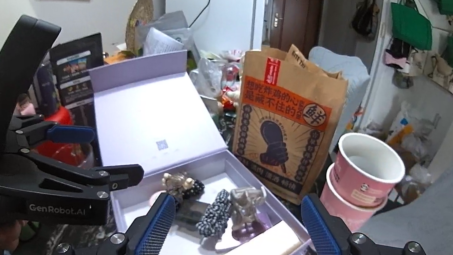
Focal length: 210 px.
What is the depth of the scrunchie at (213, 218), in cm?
30.2
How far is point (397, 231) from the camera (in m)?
0.52
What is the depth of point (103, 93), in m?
0.37
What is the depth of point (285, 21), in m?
3.30
